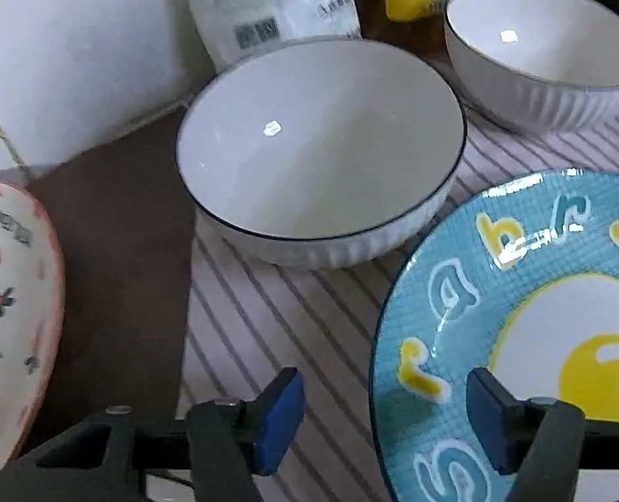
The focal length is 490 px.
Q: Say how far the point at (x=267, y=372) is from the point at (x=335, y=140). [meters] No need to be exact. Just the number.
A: 0.12
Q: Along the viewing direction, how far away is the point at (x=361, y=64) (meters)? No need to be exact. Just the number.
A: 0.22
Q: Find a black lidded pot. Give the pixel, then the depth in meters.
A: No black lidded pot visible.
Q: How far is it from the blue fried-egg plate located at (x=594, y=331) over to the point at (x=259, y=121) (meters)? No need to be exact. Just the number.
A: 0.18
